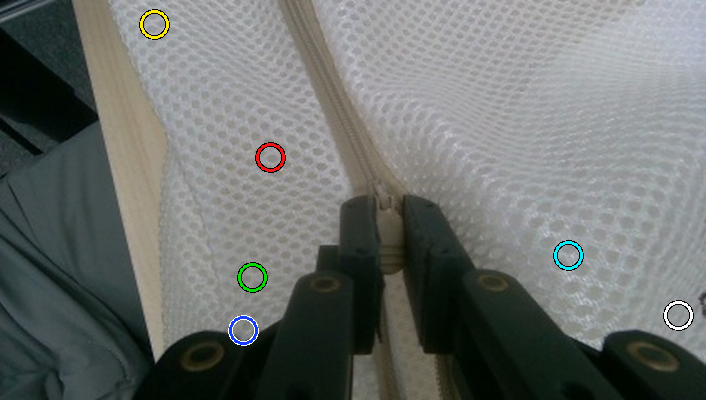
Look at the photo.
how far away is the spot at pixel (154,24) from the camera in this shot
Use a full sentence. The camera sees the spot at pixel (154,24) at a depth of 108mm.
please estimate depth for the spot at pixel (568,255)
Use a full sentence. The range from the camera to the spot at pixel (568,255) is 88mm.
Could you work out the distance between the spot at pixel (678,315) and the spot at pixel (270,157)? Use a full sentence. distance from the spot at pixel (678,315) to the spot at pixel (270,157) is roughly 112mm
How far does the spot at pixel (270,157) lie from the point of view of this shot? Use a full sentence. The spot at pixel (270,157) lies at roughly 97mm from the camera.
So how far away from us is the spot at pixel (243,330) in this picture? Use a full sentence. The camera sees the spot at pixel (243,330) at a depth of 93mm.
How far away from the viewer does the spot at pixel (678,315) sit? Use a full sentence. The distance from the camera to the spot at pixel (678,315) is 90mm.
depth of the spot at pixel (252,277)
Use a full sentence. In camera coordinates, the spot at pixel (252,277) has a depth of 95mm.
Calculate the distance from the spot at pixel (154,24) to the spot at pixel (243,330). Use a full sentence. Measured point to point, the spot at pixel (154,24) and the spot at pixel (243,330) are 93mm apart.
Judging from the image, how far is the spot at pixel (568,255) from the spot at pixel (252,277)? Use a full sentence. The distance separating the spot at pixel (568,255) and the spot at pixel (252,277) is roughly 80mm.
